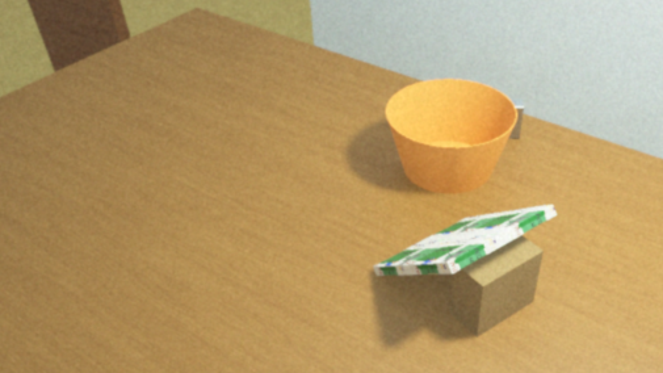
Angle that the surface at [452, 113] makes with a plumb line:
15 deg
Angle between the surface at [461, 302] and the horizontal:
90 deg
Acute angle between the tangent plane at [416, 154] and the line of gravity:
15 deg
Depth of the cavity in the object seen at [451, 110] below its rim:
82mm
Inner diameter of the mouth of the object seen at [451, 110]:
159mm
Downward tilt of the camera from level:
37 deg
